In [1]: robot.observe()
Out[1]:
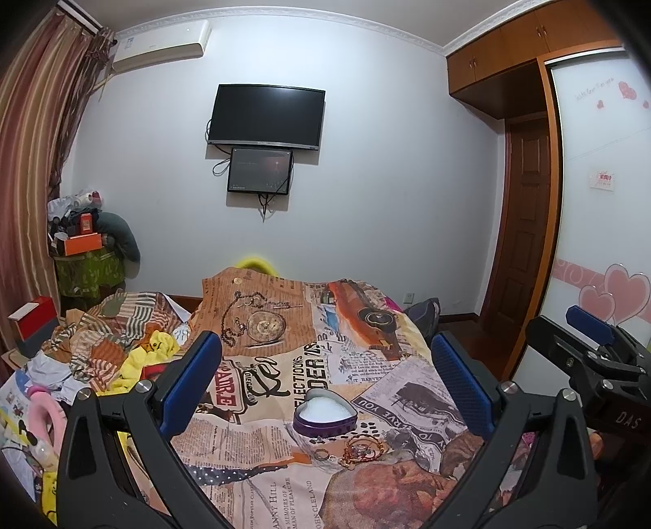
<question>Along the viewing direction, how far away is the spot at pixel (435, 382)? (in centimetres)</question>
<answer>46</answer>
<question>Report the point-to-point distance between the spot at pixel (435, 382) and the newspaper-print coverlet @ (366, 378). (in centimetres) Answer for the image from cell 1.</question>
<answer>16</answer>
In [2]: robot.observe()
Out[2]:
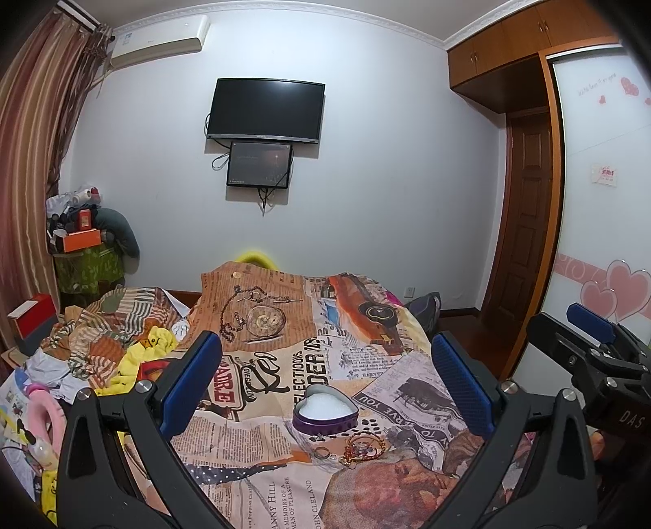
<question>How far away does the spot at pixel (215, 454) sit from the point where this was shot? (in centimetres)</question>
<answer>25</answer>
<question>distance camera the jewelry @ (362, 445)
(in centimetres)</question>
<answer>29</answer>
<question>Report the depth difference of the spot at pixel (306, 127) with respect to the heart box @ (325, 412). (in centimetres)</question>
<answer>108</answer>
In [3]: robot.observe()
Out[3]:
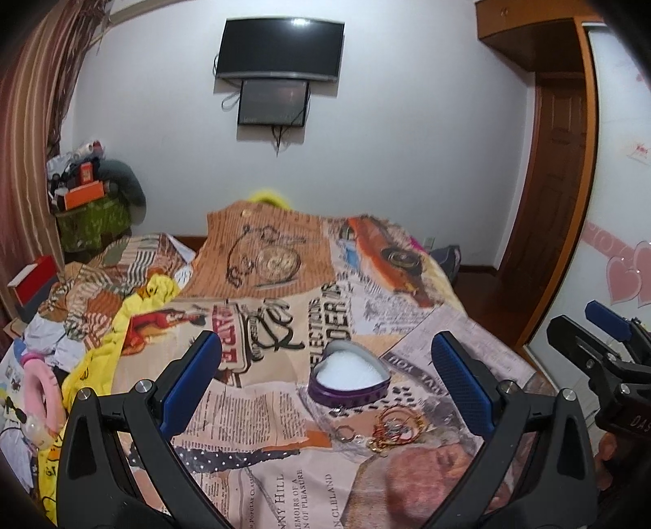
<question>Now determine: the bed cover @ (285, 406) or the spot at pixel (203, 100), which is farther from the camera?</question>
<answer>spot at pixel (203, 100)</answer>
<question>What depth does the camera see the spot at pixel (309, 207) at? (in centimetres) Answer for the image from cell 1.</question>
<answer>164</answer>
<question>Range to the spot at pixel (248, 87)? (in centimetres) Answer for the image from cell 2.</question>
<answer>127</answer>
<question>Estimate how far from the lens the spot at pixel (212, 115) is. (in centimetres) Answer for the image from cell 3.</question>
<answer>122</answer>
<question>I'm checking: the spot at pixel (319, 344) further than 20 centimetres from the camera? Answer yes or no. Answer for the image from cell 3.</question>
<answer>yes</answer>
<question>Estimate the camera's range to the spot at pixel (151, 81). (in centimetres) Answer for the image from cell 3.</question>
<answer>100</answer>
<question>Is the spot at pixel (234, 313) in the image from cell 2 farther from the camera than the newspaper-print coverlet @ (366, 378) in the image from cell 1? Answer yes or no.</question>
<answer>yes</answer>
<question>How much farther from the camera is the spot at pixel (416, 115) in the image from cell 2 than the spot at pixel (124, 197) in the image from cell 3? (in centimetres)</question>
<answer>38</answer>
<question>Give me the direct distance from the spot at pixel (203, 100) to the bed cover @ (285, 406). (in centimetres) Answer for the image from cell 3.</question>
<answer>164</answer>
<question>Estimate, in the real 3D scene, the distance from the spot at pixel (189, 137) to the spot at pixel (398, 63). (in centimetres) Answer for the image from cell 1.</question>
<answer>168</answer>
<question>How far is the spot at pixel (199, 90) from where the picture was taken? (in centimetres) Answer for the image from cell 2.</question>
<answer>125</answer>
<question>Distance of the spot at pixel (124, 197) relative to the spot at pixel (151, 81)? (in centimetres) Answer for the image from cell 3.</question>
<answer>81</answer>
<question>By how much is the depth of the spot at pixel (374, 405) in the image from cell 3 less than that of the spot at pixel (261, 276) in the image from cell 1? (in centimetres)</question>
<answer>76</answer>
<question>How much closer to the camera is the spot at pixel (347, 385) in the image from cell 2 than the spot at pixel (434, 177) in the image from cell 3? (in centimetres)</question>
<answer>115</answer>
